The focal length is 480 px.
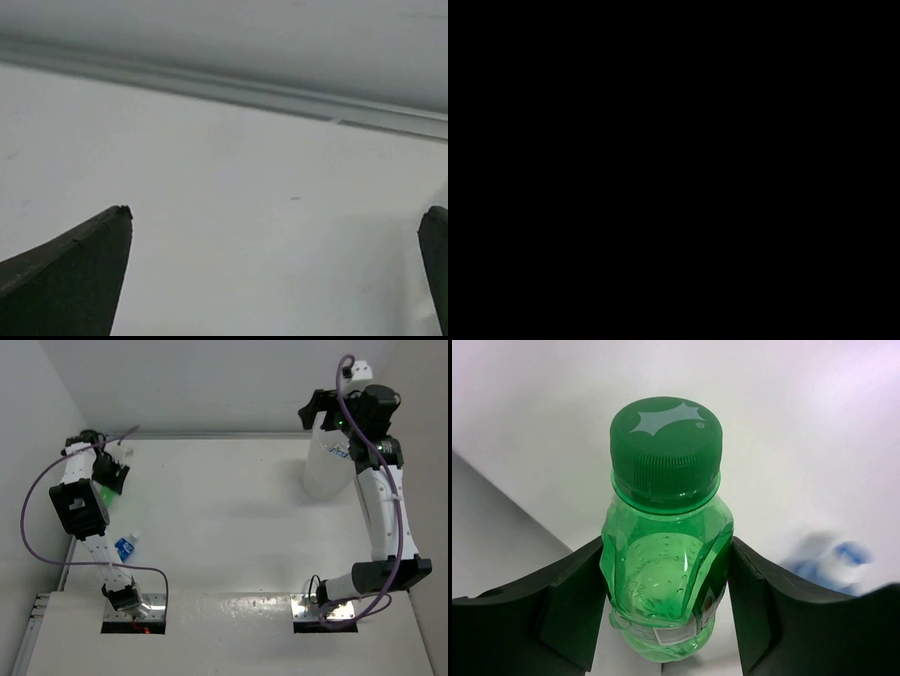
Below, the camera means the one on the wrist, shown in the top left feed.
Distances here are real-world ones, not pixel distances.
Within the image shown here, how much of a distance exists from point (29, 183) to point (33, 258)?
2.150ft

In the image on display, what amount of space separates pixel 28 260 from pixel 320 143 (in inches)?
22.51

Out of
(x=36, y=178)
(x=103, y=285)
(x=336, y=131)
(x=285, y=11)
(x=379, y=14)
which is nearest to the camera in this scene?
(x=103, y=285)

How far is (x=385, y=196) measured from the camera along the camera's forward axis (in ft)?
1.943

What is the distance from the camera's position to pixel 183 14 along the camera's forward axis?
26.82 inches

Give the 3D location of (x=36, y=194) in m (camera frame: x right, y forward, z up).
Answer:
(-0.259, 0.708, -0.036)

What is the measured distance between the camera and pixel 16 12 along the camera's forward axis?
825 mm

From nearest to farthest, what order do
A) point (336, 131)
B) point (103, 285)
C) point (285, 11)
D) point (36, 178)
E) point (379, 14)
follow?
1. point (103, 285)
2. point (379, 14)
3. point (285, 11)
4. point (336, 131)
5. point (36, 178)

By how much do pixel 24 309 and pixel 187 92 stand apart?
67.7 cm

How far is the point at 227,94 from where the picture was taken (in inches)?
28.90

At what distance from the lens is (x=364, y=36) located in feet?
1.943

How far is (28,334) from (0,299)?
1.2 cm

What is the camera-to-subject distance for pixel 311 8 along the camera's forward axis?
58.4 centimetres

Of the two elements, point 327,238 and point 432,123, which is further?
point 432,123

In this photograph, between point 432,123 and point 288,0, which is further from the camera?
point 432,123

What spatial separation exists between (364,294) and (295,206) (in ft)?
0.455

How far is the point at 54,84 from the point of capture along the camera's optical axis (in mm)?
803

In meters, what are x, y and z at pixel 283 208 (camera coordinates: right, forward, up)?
(0.077, 0.615, -0.052)

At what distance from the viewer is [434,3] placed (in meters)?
0.510

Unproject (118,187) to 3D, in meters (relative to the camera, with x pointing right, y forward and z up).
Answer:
(-0.142, 0.684, -0.025)

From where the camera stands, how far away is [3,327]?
0.282 ft

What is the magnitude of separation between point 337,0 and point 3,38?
637mm
